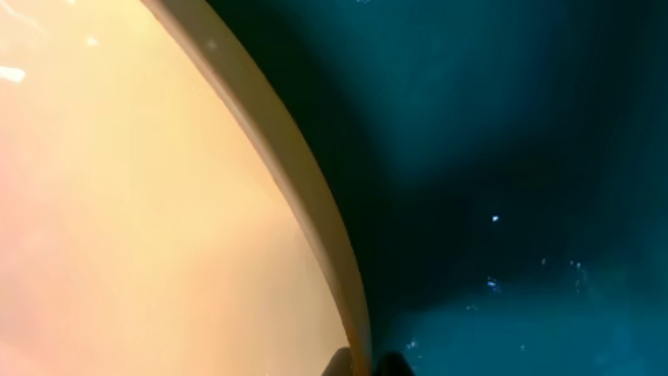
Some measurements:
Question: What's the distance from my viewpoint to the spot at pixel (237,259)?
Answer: The spot at pixel (237,259) sits about 10.1 cm away.

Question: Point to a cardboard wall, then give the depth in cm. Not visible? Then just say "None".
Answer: None

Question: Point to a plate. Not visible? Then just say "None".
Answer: (60,186)

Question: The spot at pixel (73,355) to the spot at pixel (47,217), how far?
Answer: Approximately 3.8 cm.

